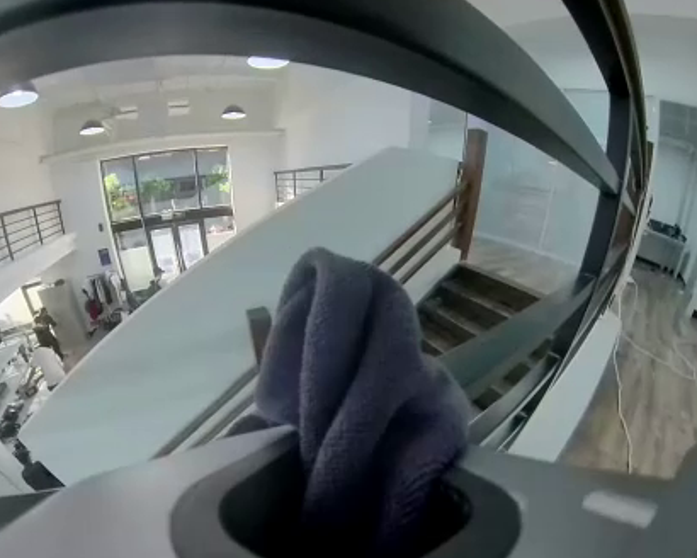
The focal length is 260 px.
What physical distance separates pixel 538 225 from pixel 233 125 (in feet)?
20.209

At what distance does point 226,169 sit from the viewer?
5821 millimetres

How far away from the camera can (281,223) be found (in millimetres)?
1366

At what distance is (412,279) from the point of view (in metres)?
2.021

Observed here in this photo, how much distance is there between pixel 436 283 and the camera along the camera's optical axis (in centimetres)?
214.1

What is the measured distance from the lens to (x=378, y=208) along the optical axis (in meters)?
1.674

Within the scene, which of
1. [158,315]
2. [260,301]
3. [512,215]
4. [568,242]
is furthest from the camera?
[512,215]

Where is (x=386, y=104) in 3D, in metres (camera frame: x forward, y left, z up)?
(2.748, -0.448, 2.049)

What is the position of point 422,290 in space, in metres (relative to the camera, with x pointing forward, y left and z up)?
(2.104, -0.616, -0.087)

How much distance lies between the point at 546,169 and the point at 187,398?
4.378 metres

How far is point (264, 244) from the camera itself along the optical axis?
1348 millimetres

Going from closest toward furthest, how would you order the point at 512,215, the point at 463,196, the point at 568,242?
the point at 463,196
the point at 568,242
the point at 512,215

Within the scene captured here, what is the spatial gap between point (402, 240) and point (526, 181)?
8.432ft

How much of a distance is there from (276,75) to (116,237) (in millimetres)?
5063

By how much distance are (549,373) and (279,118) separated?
22.140 ft

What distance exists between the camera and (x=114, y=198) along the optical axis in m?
4.580

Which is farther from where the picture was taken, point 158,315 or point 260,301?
point 260,301

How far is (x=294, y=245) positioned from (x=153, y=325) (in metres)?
0.885

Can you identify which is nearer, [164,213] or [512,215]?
[512,215]

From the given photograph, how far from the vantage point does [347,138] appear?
353.5 cm

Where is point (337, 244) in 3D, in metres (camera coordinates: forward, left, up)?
(1.598, 0.068, 0.218)

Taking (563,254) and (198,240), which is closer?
(563,254)

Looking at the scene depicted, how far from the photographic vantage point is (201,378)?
1.356 metres
